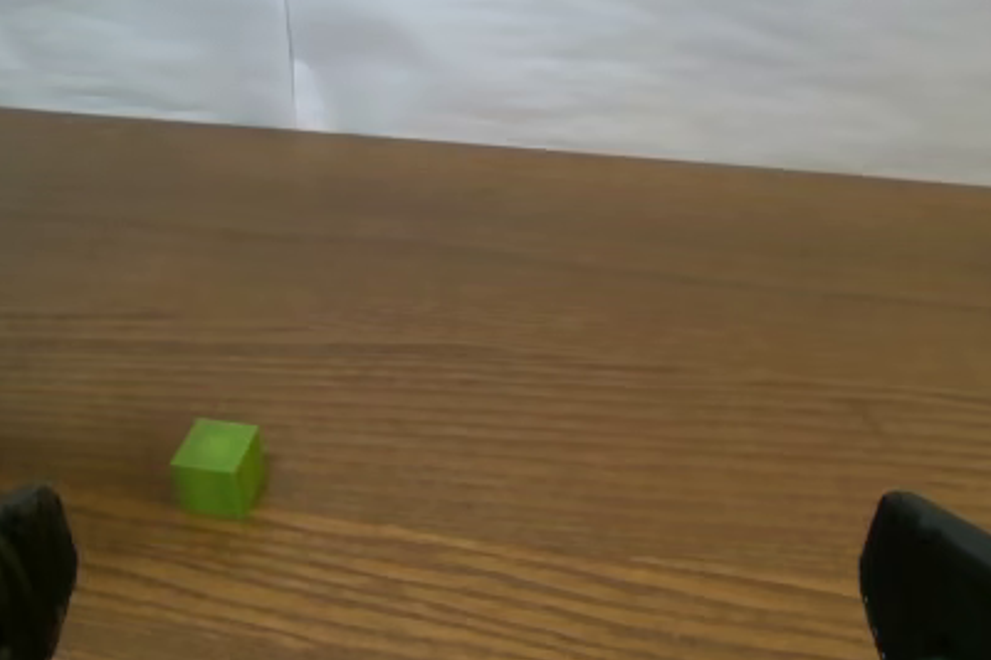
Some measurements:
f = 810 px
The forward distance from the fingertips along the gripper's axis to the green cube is 6.3 inches.
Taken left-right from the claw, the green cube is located 3.7 inches left.
